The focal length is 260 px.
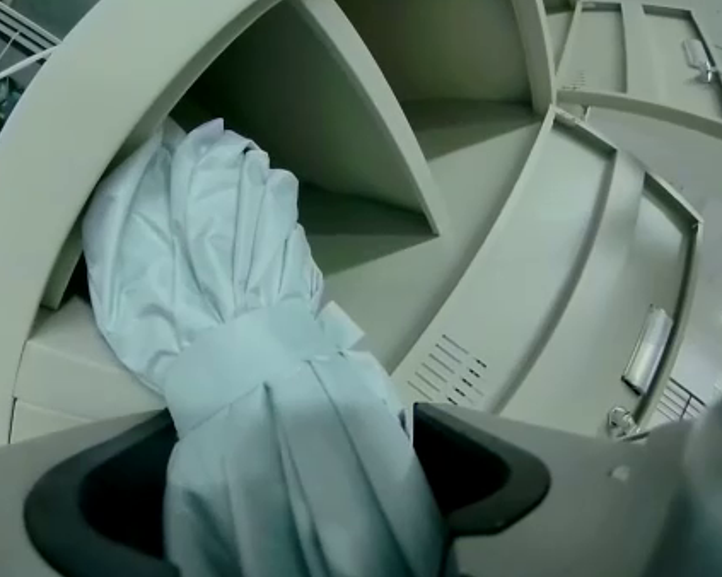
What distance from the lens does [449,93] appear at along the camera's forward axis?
1.202ft

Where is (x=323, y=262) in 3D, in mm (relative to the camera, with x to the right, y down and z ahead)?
(-53, -38, 365)

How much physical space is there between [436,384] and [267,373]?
0.695 feet

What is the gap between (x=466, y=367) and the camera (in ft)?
0.788

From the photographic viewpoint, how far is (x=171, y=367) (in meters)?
0.065

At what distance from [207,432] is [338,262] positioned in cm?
30.1

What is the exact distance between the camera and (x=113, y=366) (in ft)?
0.219

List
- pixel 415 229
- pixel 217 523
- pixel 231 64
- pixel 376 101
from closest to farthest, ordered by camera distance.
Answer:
pixel 217 523 < pixel 376 101 < pixel 231 64 < pixel 415 229

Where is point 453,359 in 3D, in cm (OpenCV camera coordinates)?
(9.0, 6.7, 24.6)

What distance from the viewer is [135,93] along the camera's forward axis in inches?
1.50

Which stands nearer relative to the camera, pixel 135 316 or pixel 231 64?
pixel 135 316

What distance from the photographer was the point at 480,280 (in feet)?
0.841

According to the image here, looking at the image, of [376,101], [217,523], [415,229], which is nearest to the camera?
[217,523]

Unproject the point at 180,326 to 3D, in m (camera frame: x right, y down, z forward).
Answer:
(-0.056, 0.012, 0.067)

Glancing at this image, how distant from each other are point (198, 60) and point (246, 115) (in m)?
0.324

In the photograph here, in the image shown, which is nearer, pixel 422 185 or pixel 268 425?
pixel 268 425

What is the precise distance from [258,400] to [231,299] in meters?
0.032

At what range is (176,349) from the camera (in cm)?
6.7

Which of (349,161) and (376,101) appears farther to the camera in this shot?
(349,161)

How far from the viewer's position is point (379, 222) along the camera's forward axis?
344 millimetres

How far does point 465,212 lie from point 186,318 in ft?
0.982

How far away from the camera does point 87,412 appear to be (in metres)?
0.060

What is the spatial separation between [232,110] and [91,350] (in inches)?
15.33
